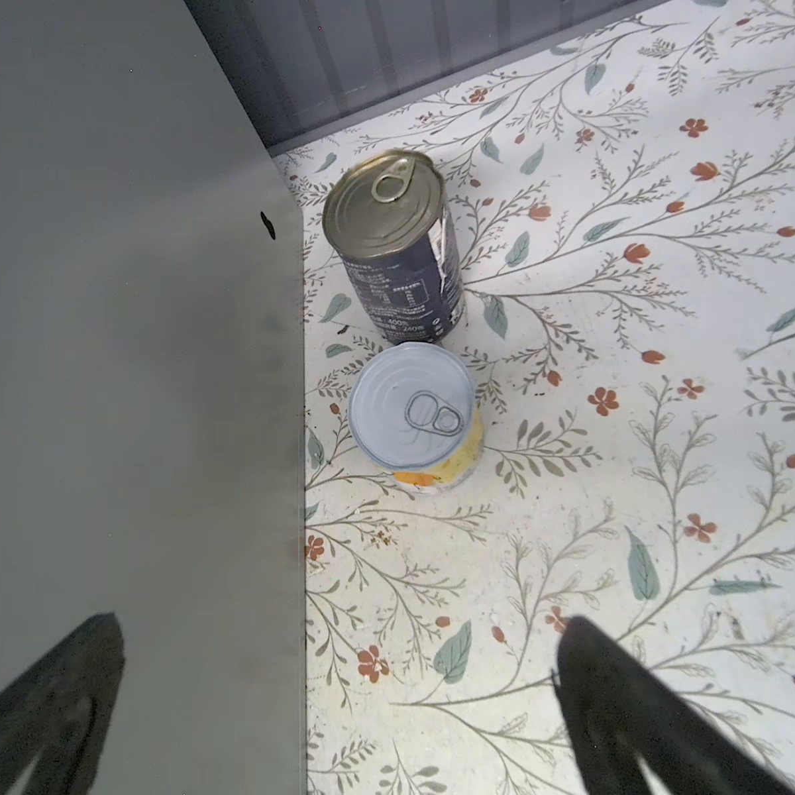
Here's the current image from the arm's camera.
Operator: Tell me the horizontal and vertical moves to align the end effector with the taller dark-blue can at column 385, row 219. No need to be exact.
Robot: Right: 30 mm, then up: 53 mm
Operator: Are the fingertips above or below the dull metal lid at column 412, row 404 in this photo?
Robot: Below
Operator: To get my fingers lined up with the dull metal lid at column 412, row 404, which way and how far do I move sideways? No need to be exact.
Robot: Right: 45 mm
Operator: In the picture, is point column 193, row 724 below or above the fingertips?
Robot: Below
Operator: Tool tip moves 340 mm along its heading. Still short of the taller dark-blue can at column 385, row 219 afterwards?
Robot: Nope
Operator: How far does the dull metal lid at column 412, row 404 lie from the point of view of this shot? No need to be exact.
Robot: 259 mm
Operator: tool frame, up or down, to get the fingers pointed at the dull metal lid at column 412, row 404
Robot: Down
